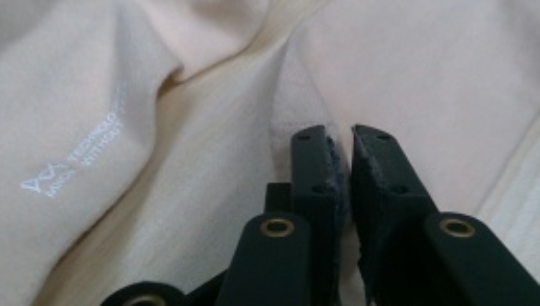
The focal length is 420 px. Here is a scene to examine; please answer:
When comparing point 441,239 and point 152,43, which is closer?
point 441,239

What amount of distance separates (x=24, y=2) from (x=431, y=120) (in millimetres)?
152

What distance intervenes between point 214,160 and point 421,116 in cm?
6.9

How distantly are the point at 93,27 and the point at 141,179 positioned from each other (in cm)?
6.3

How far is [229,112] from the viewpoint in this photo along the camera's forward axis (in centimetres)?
13.8

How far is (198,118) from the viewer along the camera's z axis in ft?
0.452

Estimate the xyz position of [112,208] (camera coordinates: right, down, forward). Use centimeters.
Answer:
(-4.6, 1.6, 12.7)

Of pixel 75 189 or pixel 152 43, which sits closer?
pixel 75 189

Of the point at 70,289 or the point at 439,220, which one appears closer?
the point at 439,220

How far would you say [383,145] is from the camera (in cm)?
9.3

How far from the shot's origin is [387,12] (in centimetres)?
15.2

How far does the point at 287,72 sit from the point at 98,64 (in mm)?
66

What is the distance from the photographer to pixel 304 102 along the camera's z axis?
0.385ft

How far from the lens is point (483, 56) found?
5.63 inches

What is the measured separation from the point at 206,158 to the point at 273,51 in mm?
46

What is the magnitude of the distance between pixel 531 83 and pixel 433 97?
0.120 ft

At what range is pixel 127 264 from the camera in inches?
4.74

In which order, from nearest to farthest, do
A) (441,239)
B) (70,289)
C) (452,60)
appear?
(441,239) → (70,289) → (452,60)

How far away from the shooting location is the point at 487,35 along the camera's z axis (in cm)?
14.7

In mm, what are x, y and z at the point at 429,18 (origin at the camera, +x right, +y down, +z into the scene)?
(60, -51, 151)

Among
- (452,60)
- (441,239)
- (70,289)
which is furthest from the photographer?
(452,60)

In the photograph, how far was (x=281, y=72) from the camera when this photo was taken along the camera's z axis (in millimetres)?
136

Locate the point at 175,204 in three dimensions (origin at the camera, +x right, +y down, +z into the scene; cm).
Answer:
(-2.7, 1.5, 12.7)
